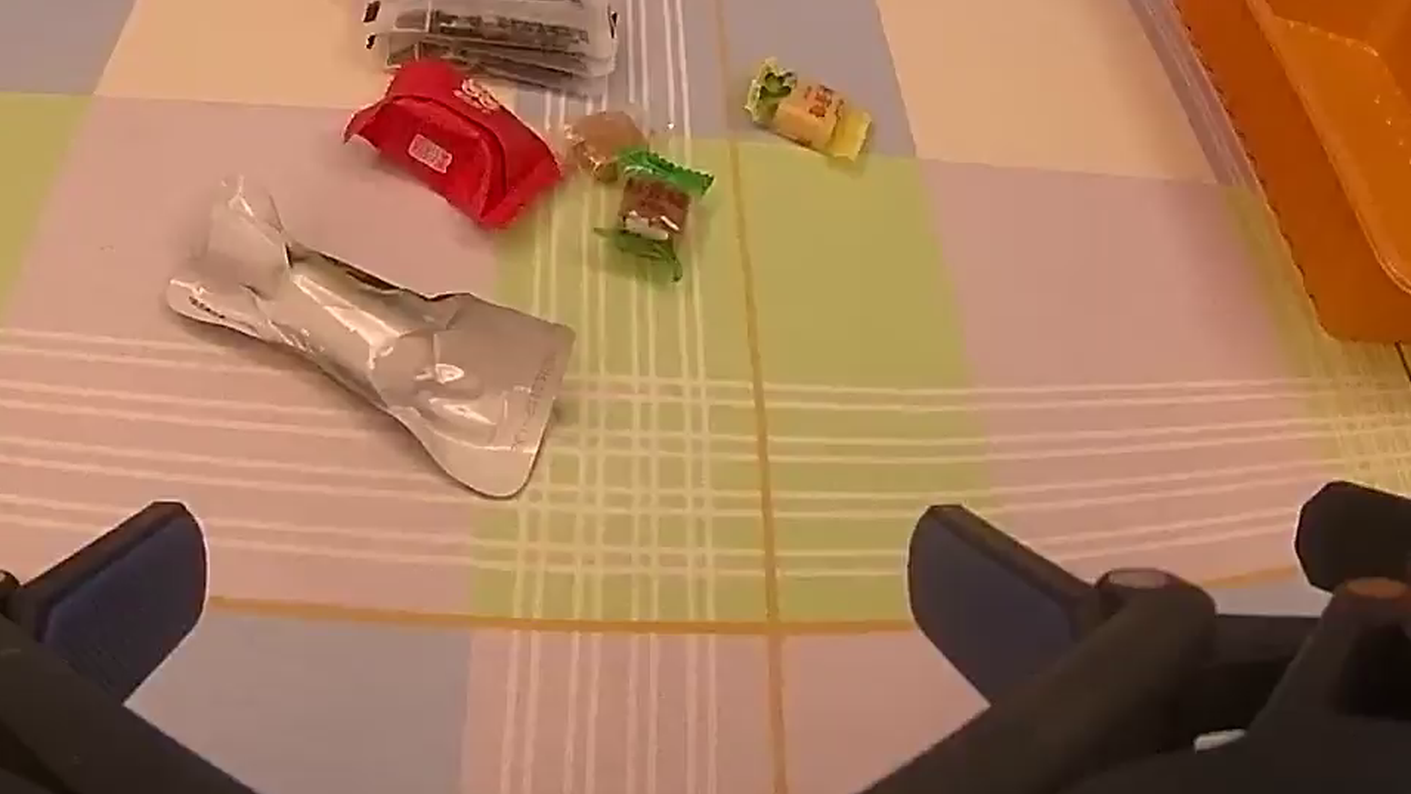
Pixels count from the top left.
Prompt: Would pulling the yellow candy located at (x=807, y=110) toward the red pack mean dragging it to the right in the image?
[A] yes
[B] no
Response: B

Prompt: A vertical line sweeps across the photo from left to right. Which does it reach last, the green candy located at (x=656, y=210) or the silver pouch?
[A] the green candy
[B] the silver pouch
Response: A

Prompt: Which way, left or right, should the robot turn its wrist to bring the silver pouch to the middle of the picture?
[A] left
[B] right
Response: A

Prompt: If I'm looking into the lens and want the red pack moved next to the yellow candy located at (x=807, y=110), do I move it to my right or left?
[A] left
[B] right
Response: A

